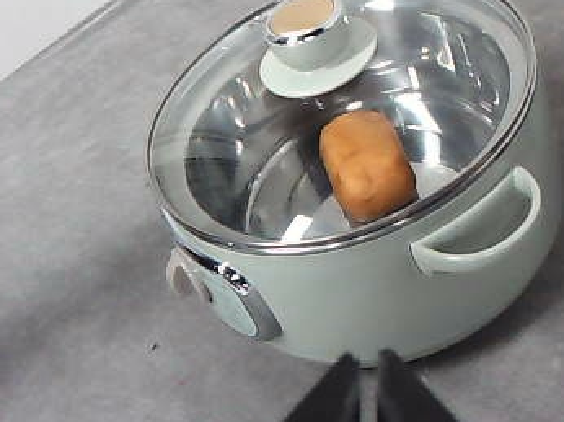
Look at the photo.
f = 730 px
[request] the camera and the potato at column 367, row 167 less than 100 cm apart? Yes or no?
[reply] yes
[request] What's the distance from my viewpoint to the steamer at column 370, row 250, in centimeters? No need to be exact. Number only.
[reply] 36
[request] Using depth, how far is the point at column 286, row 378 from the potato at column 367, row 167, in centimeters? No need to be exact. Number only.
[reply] 15
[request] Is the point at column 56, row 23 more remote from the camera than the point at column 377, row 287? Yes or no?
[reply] yes
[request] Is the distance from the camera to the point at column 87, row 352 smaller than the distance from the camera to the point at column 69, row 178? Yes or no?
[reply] yes
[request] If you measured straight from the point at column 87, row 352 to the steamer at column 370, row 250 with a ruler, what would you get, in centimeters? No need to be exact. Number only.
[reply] 29
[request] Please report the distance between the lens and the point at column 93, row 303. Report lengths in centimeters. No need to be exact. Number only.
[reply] 60
